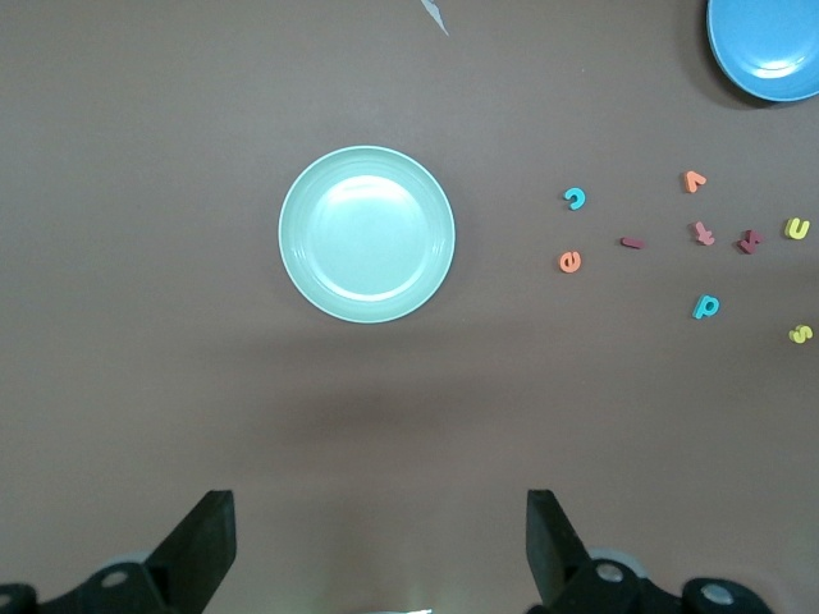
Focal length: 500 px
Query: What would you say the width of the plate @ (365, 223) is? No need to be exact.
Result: I'd say 197 mm.
